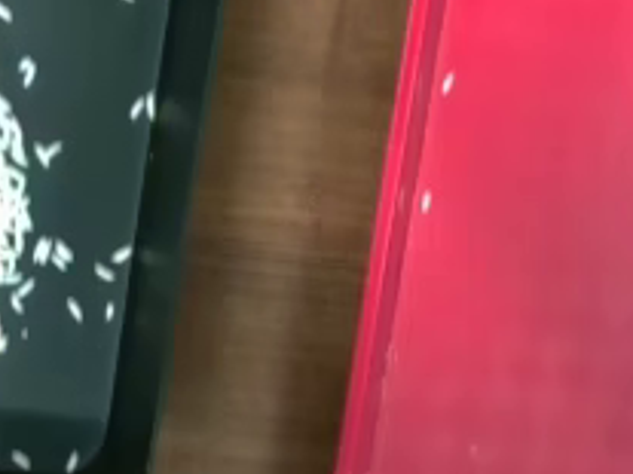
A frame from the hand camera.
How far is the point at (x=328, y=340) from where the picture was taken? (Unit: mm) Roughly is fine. Roughly 313 mm.
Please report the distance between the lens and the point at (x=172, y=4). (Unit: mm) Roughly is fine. It's 283 mm away.
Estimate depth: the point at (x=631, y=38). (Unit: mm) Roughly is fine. It's about 318 mm away.
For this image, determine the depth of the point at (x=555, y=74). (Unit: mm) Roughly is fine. The depth is 314 mm.
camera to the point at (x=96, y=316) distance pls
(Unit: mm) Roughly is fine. It's about 292 mm away.
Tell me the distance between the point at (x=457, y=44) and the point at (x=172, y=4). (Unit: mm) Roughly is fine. I'd say 87 mm.
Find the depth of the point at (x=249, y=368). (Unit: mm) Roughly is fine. Its depth is about 309 mm.
